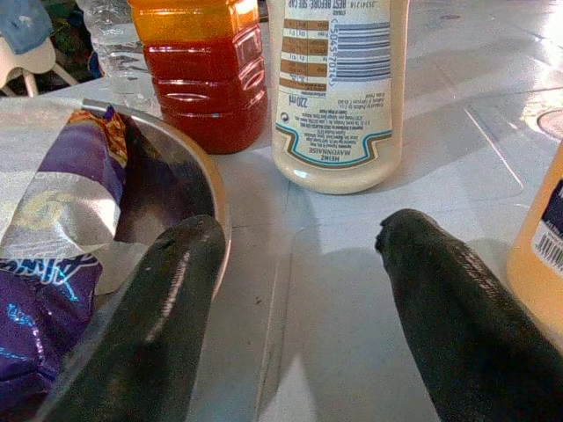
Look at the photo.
Operator: Give me the range from the camera to the surface at (x=490, y=192). I need it in millimetres. Return JSON.
Robot: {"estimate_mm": 156}
Operator: closest to cam between the surface at (x=552, y=247) and the surface at (x=193, y=289)? Return JSON.
Robot: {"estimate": "surface at (x=193, y=289)"}
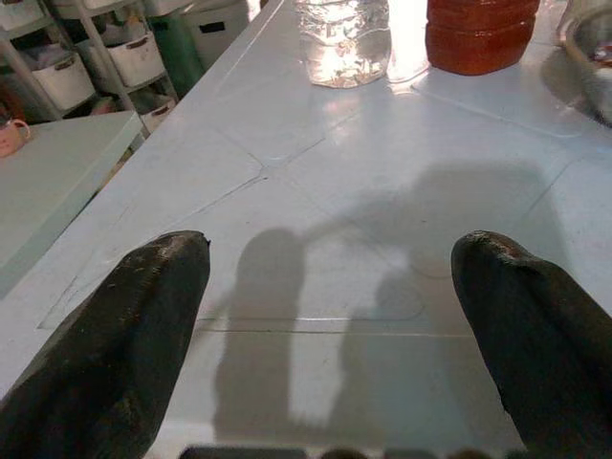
Operator: Give me the range from the camera to the surface at (x=255, y=341). I need it in millimetres. Return JSON.
Robot: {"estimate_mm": 120}
Operator: closest to cam between the surface at (x=409, y=189) and the surface at (x=506, y=303)? Return JSON.
Robot: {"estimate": "surface at (x=506, y=303)"}
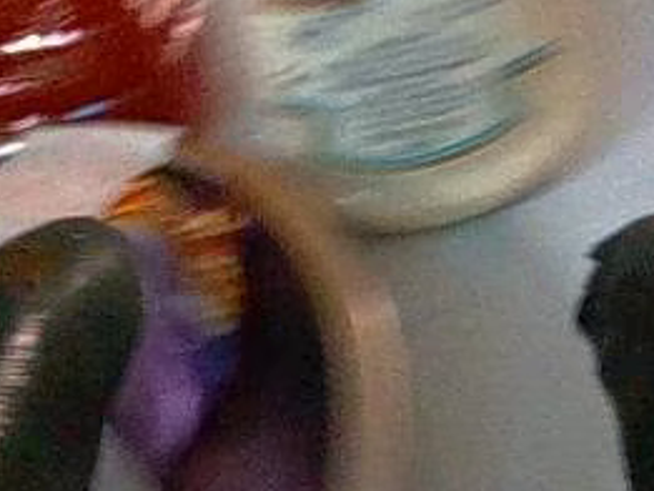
Operator: Give me the range from the camera to the surface at (x=327, y=261). I need it in millimetres. Return JSON.
Robot: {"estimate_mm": 150}
Operator: closest to cam between the surface at (x=149, y=457) and the surface at (x=231, y=199)? Return JSON.
Robot: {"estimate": "surface at (x=149, y=457)"}
